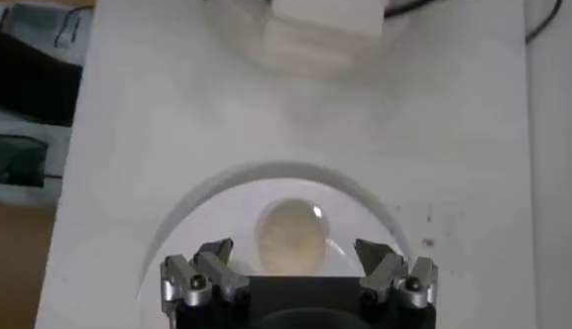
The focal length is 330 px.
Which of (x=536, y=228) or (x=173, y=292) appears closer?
(x=173, y=292)

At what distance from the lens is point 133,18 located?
1.355 feet

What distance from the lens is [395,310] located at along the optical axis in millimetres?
145

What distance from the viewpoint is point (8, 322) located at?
0.972 metres

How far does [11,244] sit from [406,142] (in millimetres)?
1207

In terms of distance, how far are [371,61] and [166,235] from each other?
340 mm

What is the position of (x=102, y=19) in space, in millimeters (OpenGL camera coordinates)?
(-230, 182, -409)

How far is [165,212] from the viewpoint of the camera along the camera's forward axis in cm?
37.6

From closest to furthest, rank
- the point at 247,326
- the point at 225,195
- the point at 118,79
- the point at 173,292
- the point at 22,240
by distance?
the point at 247,326 → the point at 173,292 → the point at 225,195 → the point at 118,79 → the point at 22,240

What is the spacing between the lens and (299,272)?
1.255 feet

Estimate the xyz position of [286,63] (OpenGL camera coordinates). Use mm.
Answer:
(1, 120, -395)

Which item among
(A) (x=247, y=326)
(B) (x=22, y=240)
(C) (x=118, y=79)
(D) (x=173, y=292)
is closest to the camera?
(A) (x=247, y=326)

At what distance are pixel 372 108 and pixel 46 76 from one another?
2.651 feet

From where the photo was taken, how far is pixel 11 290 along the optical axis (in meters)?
0.986

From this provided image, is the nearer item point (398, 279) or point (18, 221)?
point (398, 279)

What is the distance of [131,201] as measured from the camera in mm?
374

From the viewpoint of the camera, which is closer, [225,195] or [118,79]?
[225,195]

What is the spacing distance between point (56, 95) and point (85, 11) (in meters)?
0.298

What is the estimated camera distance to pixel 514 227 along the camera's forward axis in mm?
438

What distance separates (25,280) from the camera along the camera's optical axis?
39.21 inches

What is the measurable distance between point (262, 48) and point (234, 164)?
140 millimetres

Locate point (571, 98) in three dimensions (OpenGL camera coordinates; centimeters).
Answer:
(36.7, 8.5, -42.9)

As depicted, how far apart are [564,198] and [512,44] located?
22.7 cm
